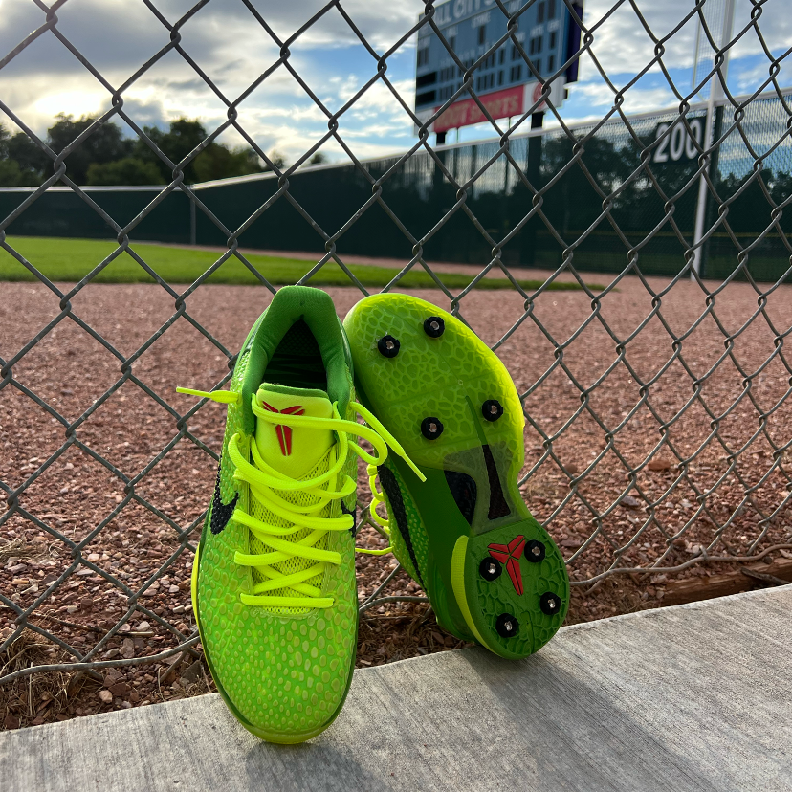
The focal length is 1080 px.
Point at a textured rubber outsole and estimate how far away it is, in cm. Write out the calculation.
Pixel: (459, 473)
Endpoints: (393, 295), (522, 656)
Apparent size = √((522 − 393)² + (656 − 295)²) = 383 px
Physical size ≈ 26.0 cm
Distance from the camera = focal length × physical size ÷ apparent size = 1080 × 26.0 ÷ 383 = 73.3 cm
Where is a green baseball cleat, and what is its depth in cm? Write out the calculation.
Pixel: (286, 523)
Endpoints: (271, 741), (297, 286)
Apparent size = √((297 − 271)² + (741 − 286)²) = 456 px
Physical size ≈ 27.0 cm
Distance from the camera = focal length × physical size ÷ apparent size = 1080 × 27.0 ÷ 456 = 63.9 cm
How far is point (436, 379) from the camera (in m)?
0.74
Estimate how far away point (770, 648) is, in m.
0.77
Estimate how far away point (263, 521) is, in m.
0.65
